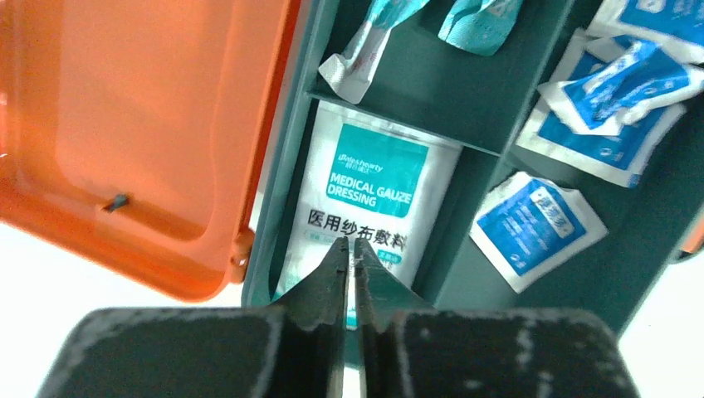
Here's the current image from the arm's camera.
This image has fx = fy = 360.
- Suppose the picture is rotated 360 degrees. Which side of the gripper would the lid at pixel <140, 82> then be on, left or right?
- left
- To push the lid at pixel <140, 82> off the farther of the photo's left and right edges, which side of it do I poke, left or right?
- left
